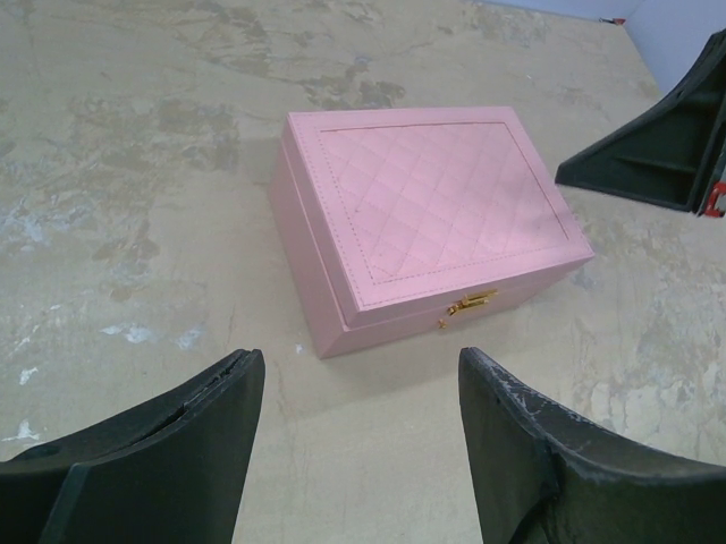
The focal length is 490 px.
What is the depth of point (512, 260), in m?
0.392
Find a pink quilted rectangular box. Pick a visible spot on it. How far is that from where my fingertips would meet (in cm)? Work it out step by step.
Where the fingertips would meet: pixel (359, 359), depth ≈ 14.8 cm
Pink quilted rectangular box: pixel (429, 229), depth ≈ 37.4 cm
Forward = object depth - fingertip depth = 37.4 - 14.8 = 22.6 cm
Right of the fingertips ≈ 4.2 cm
Down from the fingertips ≈ -6.1 cm
Straight-line distance = √(forward² + right² + down²) = √(22.6² + 4.2² + (-6.1)²) = 23.8 cm
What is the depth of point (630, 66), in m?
0.808
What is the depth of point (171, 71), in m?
0.478
